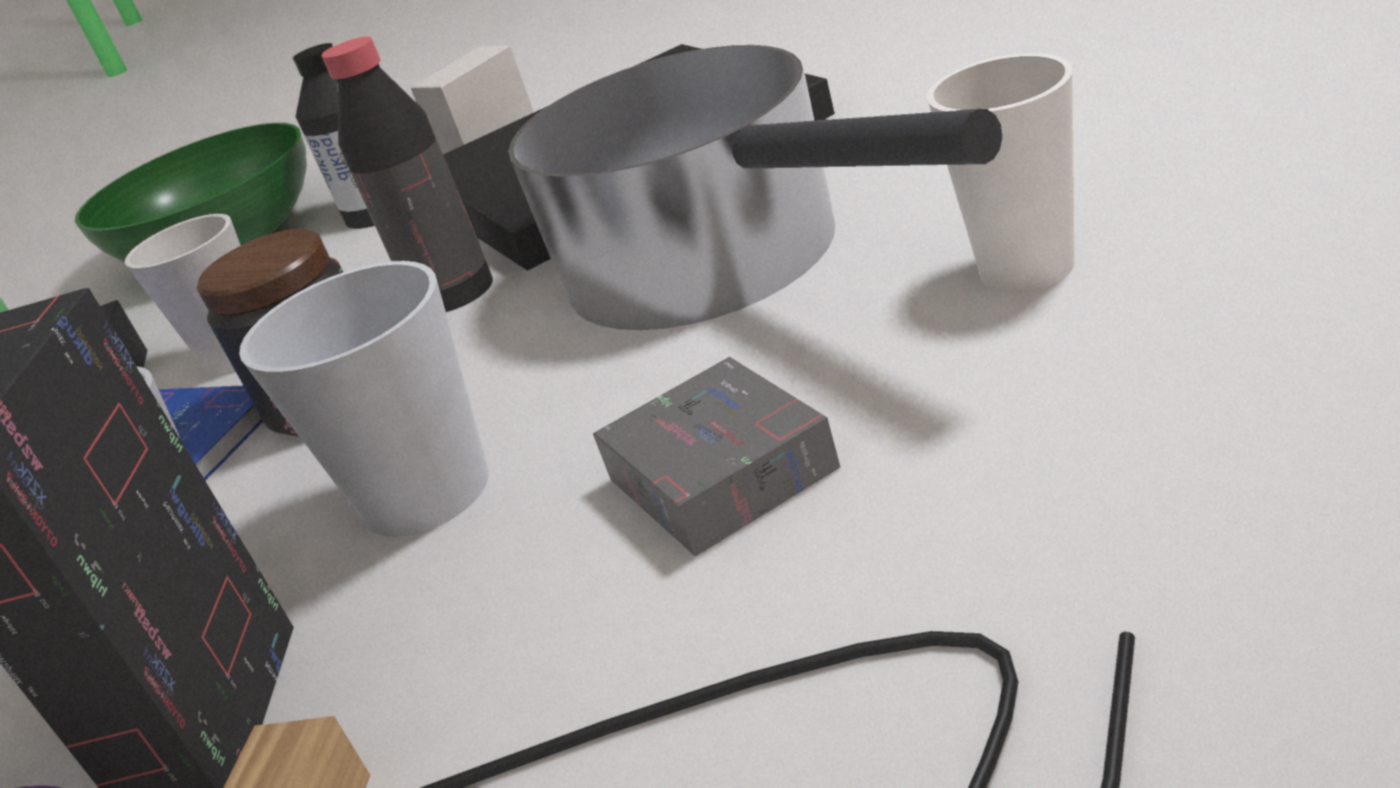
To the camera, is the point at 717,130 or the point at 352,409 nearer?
the point at 352,409

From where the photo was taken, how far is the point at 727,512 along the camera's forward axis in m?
0.513

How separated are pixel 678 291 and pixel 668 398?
11.5 cm

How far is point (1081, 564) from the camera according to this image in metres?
0.450

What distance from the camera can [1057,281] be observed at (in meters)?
0.612

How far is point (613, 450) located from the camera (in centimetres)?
54.5

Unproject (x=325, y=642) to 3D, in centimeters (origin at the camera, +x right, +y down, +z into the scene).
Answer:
(-15.9, 10.5, 53.3)

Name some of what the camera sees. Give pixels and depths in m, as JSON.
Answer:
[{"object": "bowl", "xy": [200, 182], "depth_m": 1.047}, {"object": "bottle", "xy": [404, 174], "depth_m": 0.731}]

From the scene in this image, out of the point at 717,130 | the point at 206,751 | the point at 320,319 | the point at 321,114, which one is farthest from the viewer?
the point at 321,114

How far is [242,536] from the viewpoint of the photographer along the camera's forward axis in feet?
2.045

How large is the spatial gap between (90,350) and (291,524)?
0.623ft

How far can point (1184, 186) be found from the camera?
2.157ft

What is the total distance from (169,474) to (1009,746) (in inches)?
12.64

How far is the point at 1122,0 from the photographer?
90.7 cm

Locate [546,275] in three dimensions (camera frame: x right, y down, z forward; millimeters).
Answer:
(-96, -74, 783)

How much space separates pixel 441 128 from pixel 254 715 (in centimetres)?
58.7

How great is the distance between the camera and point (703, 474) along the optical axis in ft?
1.676

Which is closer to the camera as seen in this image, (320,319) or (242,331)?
(320,319)
